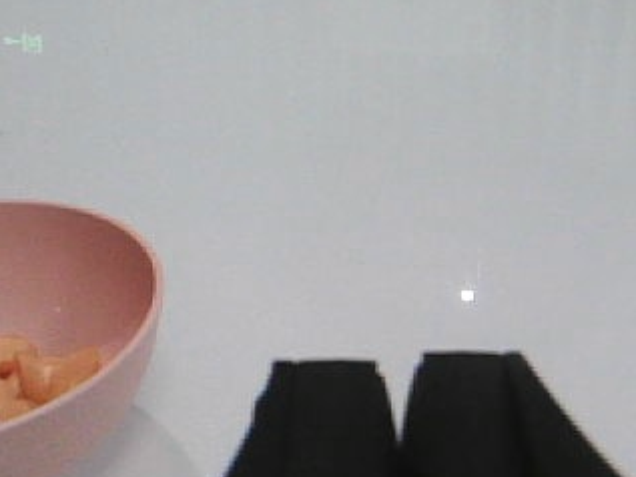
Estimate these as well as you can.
The distance between the lens and the spot at pixel (590, 15) is 728 mm.
Of the spot at pixel (554, 461) and the spot at pixel (592, 273), the one with the larger depth is the spot at pixel (592, 273).
Seen from the camera, the spot at pixel (534, 23) lies further off than the spot at pixel (630, 389) by about 341 mm.
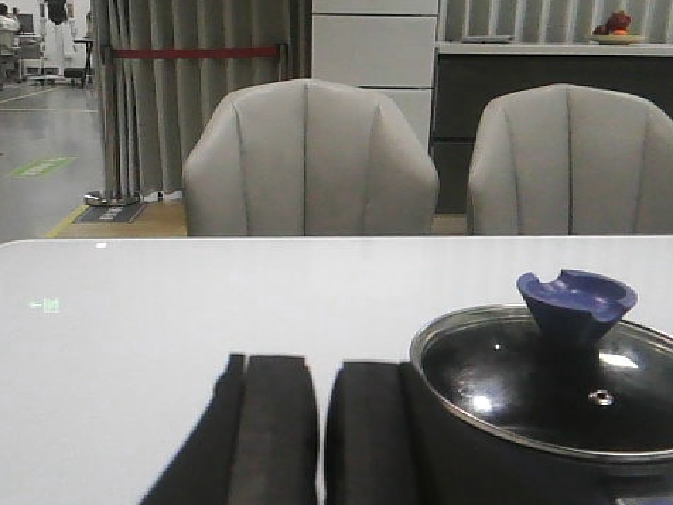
The distance between the lens and the spot at pixel (405, 461) is 96 mm.
Of the spot at pixel (567, 153) and the spot at pixel (641, 269), the one with the larger depth is the spot at pixel (567, 153).
Seen from the camera, the spot at pixel (376, 101) lies further off than the spot at pixel (621, 352) by about 976 mm.
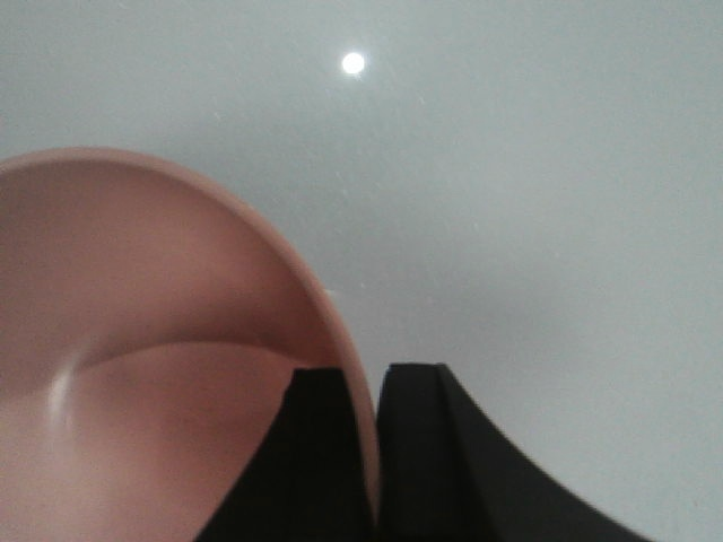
The distance between the lens and the spot at pixel (717, 44) is 235 mm.
Of the spot at pixel (461, 331) and the spot at pixel (88, 413), the one with the larger depth is the spot at pixel (461, 331).
Seen from the camera, the spot at pixel (286, 261) lies further off than the spot at pixel (19, 278) by about 66 mm.
